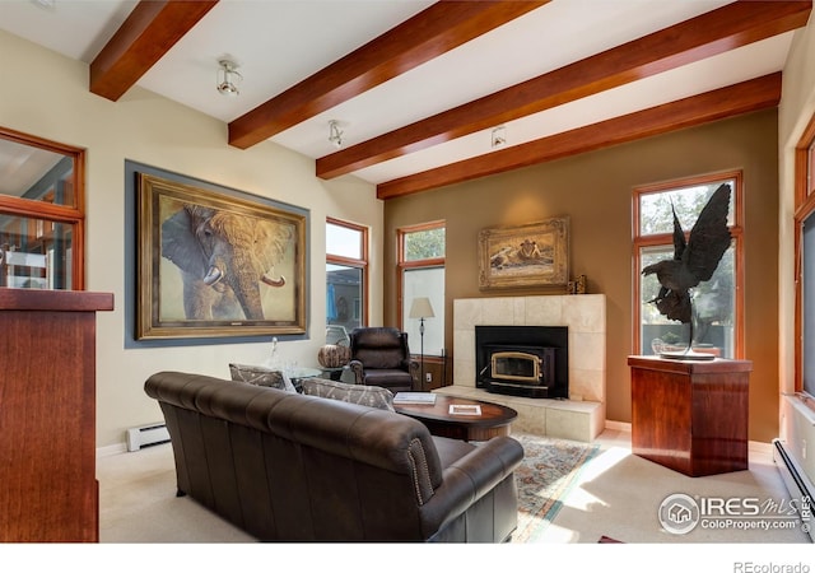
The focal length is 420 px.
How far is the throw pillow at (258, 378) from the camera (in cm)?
251.0
